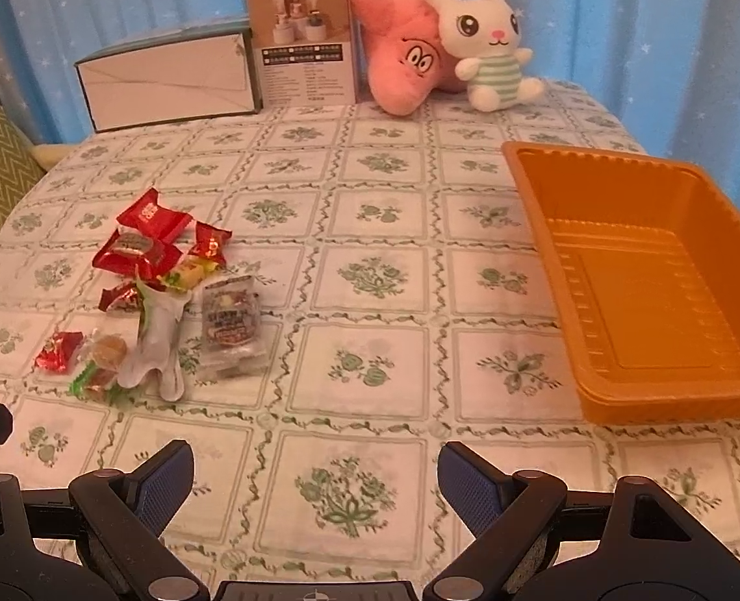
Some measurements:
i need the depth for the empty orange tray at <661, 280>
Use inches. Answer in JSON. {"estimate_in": 14.5}
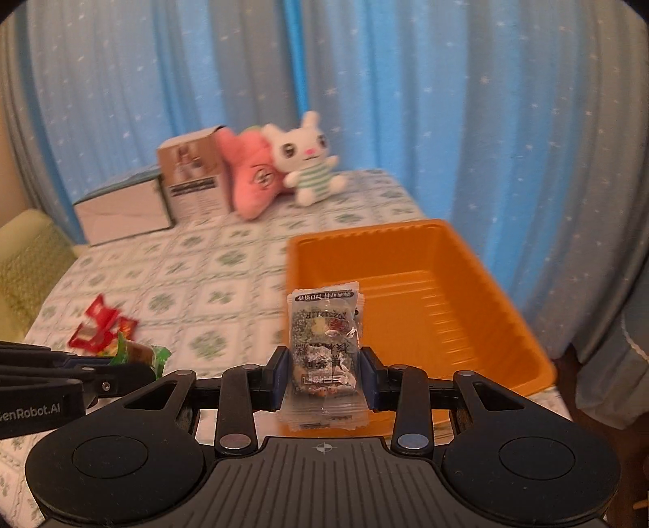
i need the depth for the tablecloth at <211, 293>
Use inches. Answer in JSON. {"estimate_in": 16.8}
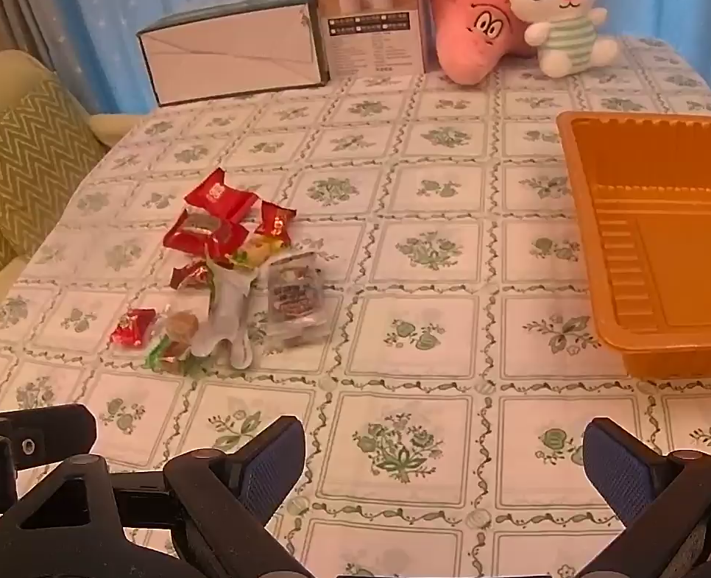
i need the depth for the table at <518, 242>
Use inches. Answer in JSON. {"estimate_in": 16.9}
